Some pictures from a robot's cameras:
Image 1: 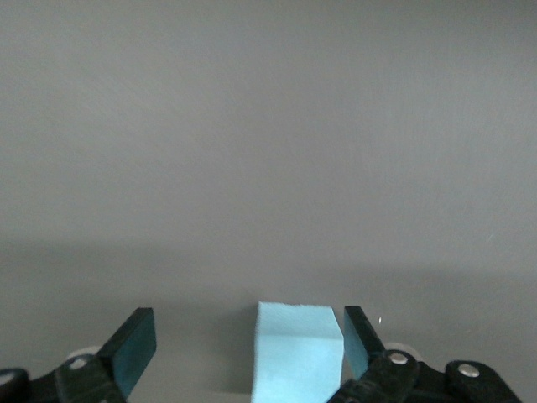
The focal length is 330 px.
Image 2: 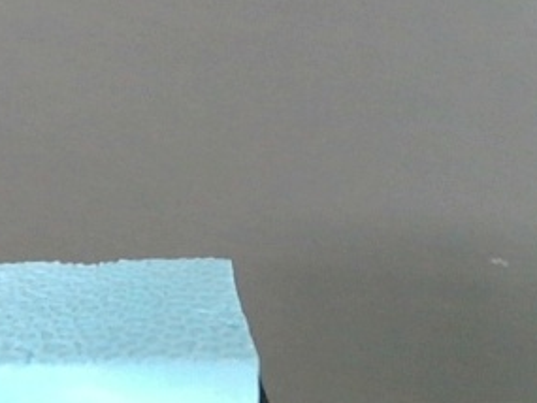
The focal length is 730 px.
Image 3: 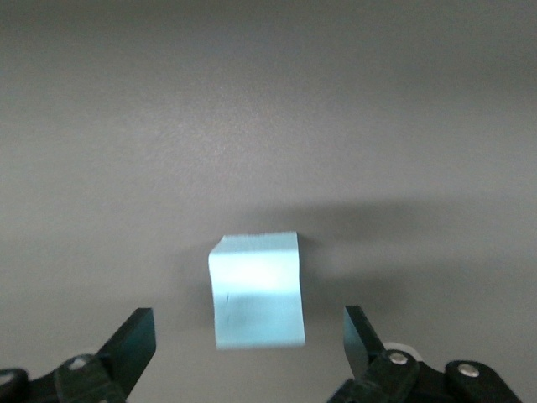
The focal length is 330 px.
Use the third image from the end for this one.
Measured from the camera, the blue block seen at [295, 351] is 9 inches away.
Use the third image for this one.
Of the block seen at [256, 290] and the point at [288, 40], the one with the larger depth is the point at [288, 40].
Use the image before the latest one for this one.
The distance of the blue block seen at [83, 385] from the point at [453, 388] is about 16 inches.
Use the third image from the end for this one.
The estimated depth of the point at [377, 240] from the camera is 11 inches.
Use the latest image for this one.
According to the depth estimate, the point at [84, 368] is 4 inches from the camera.
